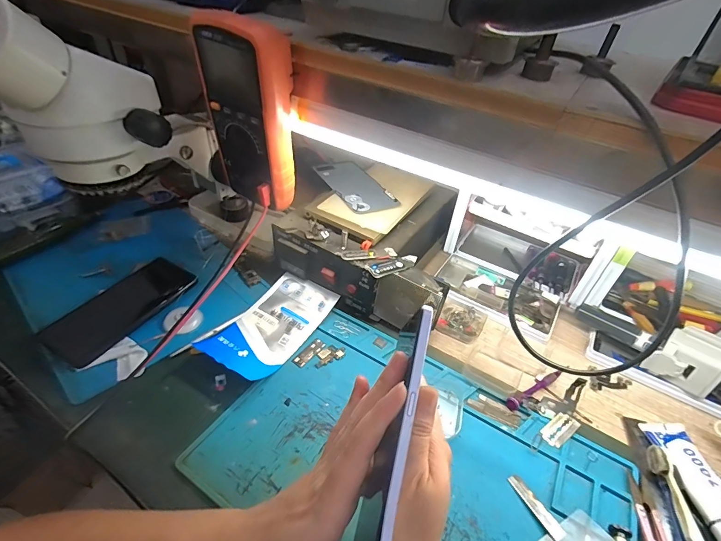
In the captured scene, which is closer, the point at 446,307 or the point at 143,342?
the point at 143,342

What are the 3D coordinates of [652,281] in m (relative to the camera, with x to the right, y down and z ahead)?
(0.417, 0.017, 0.518)

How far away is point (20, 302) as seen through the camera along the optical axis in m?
0.44

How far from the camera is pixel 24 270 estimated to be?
1.610ft

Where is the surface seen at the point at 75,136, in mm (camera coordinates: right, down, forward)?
(-269, -125, 353)

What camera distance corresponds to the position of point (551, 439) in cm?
37.1

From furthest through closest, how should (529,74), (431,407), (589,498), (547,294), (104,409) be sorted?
(547,294)
(104,409)
(589,498)
(529,74)
(431,407)

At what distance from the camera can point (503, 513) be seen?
1.049 ft

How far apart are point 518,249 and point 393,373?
1.566 feet

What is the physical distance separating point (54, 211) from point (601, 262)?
78.8 cm

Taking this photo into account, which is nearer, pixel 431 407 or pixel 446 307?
pixel 431 407

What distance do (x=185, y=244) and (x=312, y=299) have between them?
23.0 cm

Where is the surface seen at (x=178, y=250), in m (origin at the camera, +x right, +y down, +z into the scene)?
(-0.277, -0.029, 0.561)

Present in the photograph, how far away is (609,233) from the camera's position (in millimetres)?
470

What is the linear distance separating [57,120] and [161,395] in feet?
0.92

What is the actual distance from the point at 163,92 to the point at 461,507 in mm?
904

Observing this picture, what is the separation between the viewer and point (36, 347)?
406mm

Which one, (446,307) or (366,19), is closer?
(366,19)

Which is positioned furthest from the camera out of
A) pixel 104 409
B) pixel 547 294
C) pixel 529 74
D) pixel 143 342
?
pixel 547 294

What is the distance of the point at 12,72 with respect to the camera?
1.011ft

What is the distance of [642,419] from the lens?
39.8 centimetres

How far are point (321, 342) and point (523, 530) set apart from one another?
27.2 cm

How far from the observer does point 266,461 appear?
341 millimetres
